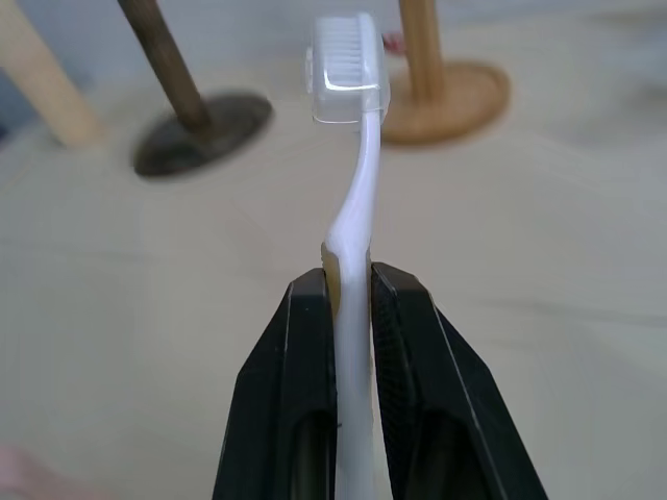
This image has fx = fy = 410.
**Question:** At what distance from the camera does the toothbrush located at (359,201) appear?
**Answer:** 10.3 centimeters

**Question:** Who is nearer to the camera, the spot at (412,18) or the spot at (344,263)?
**Answer:** the spot at (344,263)

**Question:** Say the depth of the spot at (360,239).
**Answer:** 9.5 centimeters

**Question:** how far is it the toothbrush located at (359,201) to the spot at (340,341)
**Answer:** 3.6 centimeters

**Question:** What's the length of the vector from the spot at (412,18) to the spot at (247,374)?
**Answer:** 30.3 centimeters

**Question:** Work out how far the spot at (410,363) is from the camera's viewpoint.
**Answer:** 6.3 centimeters

**Question:** Camera-to-spot at (247,374) range?
**Answer:** 6.4 centimeters

**Question:** Quick one: depth of the spot at (405,388)?
**Answer:** 6.2 centimeters

